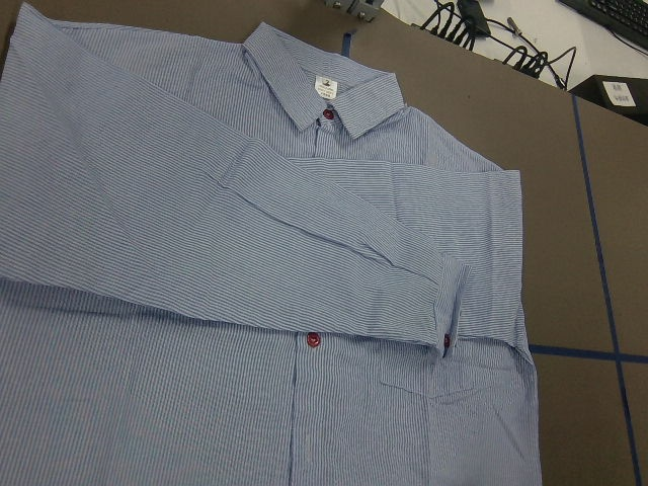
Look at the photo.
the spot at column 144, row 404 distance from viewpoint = 35 centimetres
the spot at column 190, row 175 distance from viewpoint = 41 centimetres
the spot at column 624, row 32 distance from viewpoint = 110 centimetres
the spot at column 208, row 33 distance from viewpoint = 47 centimetres
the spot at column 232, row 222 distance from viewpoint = 42 centimetres
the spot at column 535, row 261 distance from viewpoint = 59 centimetres
